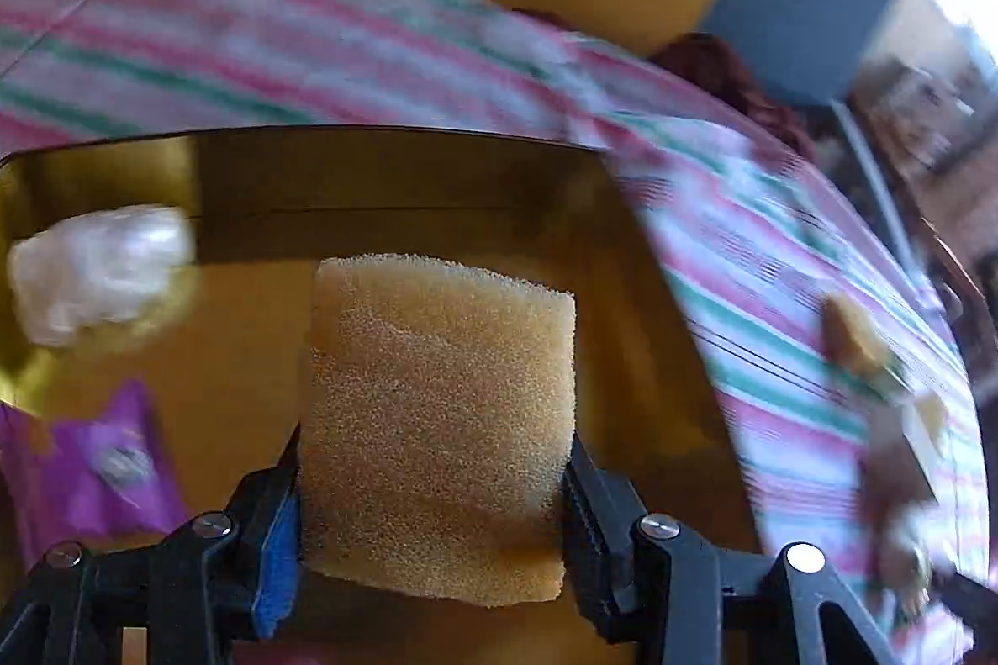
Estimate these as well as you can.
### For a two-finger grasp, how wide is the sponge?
around 5.4 cm

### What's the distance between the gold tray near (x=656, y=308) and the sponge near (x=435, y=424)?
around 15.8 cm

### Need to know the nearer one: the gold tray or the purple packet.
the purple packet

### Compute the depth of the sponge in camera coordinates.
around 9.7 cm

